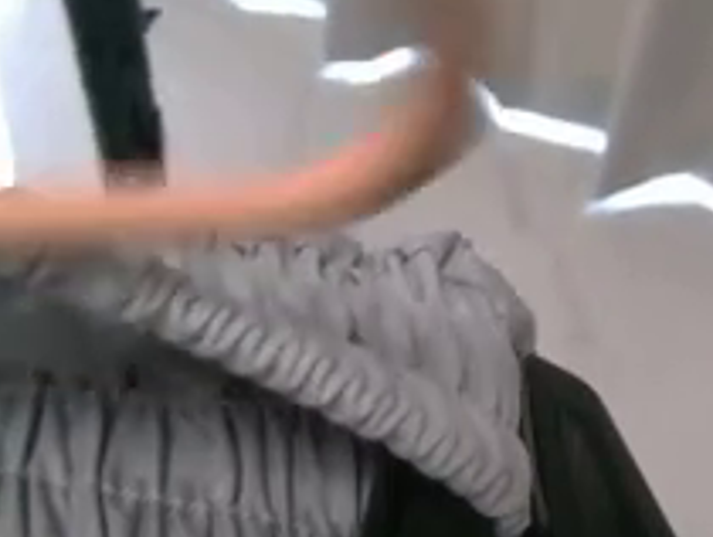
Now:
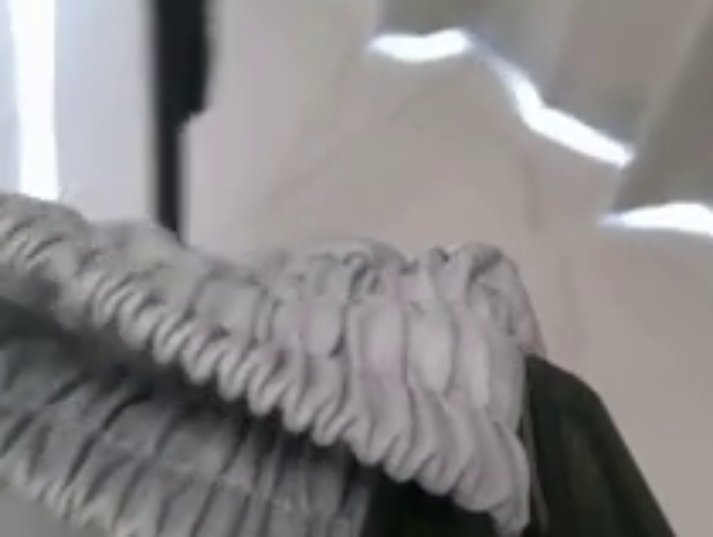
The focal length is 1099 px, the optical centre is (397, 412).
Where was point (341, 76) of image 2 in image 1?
[298, 107]
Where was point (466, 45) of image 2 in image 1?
[419, 59]
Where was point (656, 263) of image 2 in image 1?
[651, 238]
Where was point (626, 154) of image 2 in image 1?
[602, 140]
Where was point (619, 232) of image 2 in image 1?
[607, 216]
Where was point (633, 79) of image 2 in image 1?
[594, 68]
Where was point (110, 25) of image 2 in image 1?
[59, 105]
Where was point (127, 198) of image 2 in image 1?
hidden
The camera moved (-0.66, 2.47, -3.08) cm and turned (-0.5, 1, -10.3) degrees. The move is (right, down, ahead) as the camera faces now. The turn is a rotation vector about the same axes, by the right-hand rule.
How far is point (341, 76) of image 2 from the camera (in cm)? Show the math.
Same point in image 1: (298, 107)
Lens distortion: small
Corrected for the turn = (298, 107) rotated by (0.5, -1, 10.3) degrees = (336, 82)
Shift in y = 82 − 76 = 6 px, too small to triangulate
Depth by eye ≈ 145.6 cm
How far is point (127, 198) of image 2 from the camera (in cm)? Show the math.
Same point in image 1: hidden, so can't triangulate
Depth by eye ≈ 128.6 cm
